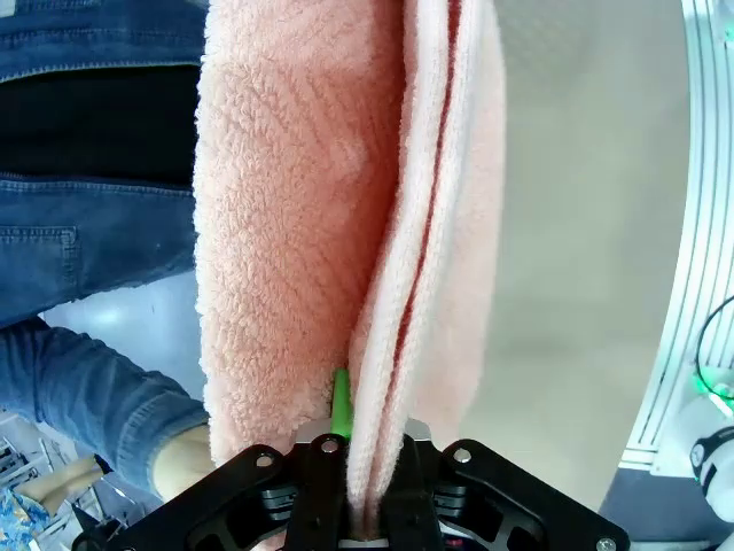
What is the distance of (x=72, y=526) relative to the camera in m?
2.64

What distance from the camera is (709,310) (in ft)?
1.82

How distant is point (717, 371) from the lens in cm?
55.6

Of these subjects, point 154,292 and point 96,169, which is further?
point 154,292

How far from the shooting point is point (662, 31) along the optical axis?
0.39 meters

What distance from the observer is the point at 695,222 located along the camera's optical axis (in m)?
0.54

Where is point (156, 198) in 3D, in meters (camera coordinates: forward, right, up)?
(0.433, -0.241, 0.097)

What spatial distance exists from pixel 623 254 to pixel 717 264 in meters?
0.27

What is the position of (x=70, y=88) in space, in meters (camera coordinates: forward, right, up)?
(0.306, -0.292, 0.191)

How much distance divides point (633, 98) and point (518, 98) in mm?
161

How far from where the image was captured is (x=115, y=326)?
7.183ft

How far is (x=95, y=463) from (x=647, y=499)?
3215 millimetres

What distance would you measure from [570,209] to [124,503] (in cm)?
364.6

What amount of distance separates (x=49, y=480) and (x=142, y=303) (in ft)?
4.36

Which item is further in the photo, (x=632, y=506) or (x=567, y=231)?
(x=632, y=506)

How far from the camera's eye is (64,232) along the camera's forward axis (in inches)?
13.47

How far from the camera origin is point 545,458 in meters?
0.57

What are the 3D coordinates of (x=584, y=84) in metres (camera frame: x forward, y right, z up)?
(0.449, 0.286, 0.258)

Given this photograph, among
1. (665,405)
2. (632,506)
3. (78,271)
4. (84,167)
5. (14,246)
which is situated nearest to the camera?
(14,246)

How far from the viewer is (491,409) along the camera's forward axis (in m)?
0.58

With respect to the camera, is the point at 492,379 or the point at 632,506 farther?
the point at 632,506

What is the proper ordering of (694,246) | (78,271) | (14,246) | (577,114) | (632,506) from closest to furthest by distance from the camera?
1. (14,246)
2. (78,271)
3. (577,114)
4. (694,246)
5. (632,506)

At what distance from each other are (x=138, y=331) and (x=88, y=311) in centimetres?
54.1
